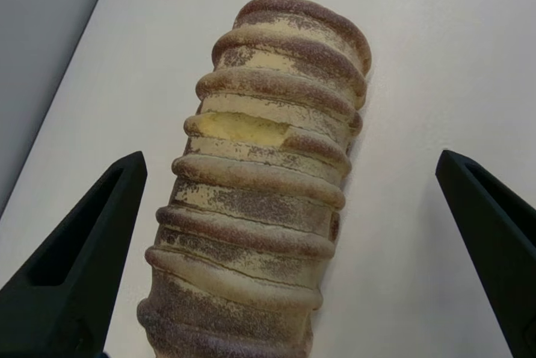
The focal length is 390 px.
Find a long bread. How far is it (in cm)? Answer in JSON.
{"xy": [262, 198], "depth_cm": 12.7}
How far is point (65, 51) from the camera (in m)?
0.21
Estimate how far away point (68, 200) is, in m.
0.20
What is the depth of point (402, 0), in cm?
18.1
